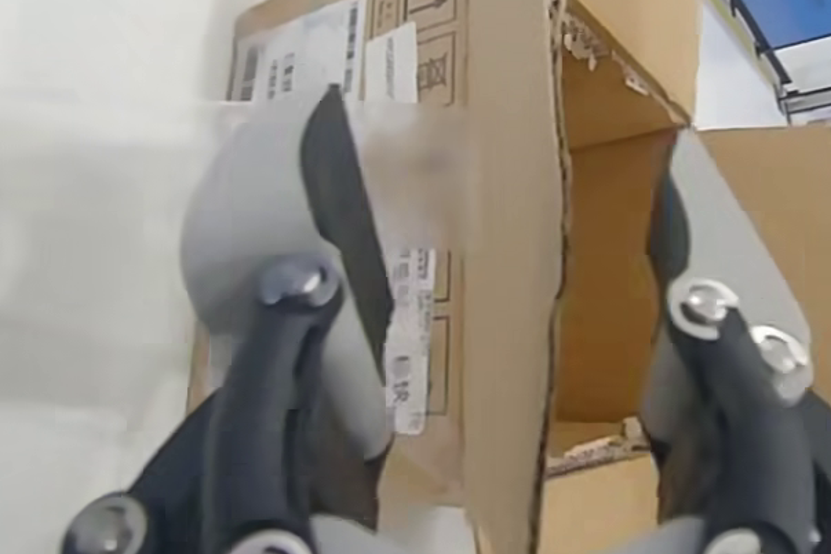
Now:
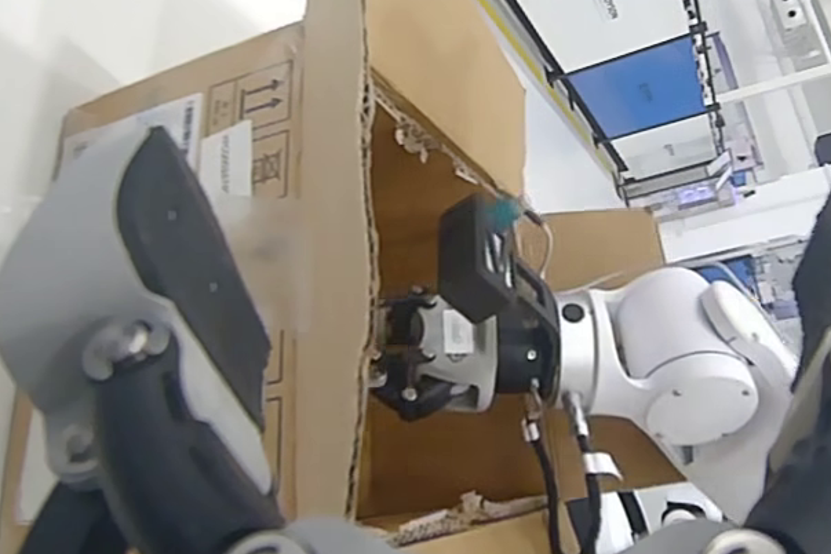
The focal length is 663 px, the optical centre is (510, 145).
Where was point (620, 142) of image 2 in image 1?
[785, 53]
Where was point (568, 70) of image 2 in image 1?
out of view
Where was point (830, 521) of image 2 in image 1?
on the gripper
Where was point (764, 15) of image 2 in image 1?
out of view
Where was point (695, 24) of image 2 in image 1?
out of view
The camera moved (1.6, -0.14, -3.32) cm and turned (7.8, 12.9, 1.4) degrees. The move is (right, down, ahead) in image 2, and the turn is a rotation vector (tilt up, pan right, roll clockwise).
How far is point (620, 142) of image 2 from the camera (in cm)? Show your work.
Match in image 1: (785, 53)
Lens distortion: small
Corrected for the turn = (785, 53) rotated by (-7.8, -12.9, -1.4) degrees = (620, 143)
Parallax in y = 143 - 142 = 1 px, too small to triangulate
Depth by eye ≈ 524.1 cm
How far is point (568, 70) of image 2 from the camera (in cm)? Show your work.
Match in image 1: out of view, so can't triangulate
Depth by eye ≈ 424.1 cm
